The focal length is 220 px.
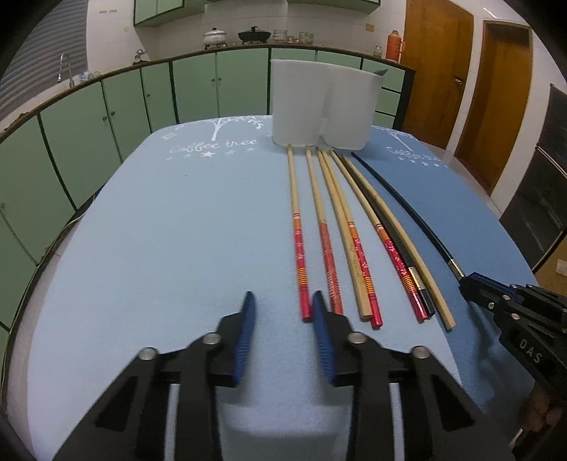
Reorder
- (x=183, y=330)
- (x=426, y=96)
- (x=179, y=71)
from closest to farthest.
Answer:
(x=183, y=330) → (x=179, y=71) → (x=426, y=96)

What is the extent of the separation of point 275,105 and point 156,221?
0.202m

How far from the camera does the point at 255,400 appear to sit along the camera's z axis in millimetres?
89

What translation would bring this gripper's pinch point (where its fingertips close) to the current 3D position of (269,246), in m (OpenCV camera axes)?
(-0.011, -0.031, 0.029)

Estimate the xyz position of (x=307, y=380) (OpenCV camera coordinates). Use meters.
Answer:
(0.012, 0.074, 0.098)

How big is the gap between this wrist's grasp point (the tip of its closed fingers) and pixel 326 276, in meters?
0.034

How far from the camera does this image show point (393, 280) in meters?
0.142

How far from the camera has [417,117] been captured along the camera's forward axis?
1848 mm

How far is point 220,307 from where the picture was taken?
125 mm

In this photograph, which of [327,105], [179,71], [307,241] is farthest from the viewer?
[179,71]

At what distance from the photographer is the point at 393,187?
22.9cm

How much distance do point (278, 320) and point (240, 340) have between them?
44mm

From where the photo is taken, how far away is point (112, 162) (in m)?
1.065

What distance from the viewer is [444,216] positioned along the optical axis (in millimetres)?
201

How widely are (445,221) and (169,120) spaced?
2.230 m

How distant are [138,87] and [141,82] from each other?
6.4 centimetres

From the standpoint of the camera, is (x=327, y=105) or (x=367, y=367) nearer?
(x=367, y=367)

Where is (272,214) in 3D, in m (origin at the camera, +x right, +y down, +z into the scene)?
(-0.010, -0.022, 0.183)

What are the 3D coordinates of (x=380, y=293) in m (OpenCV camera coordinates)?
(0.066, 0.036, 0.135)

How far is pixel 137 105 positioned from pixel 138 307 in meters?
1.798

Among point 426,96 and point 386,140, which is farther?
point 426,96

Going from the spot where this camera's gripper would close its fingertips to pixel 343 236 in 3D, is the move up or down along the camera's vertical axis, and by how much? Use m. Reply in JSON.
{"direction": "up", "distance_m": 0.038}

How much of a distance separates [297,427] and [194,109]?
88.94 inches

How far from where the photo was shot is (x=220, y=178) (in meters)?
0.219

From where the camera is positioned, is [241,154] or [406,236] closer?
[406,236]

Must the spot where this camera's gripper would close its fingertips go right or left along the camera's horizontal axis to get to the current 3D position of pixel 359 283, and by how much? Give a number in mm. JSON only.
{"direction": "right", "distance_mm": 50}

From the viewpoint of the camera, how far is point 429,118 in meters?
1.809
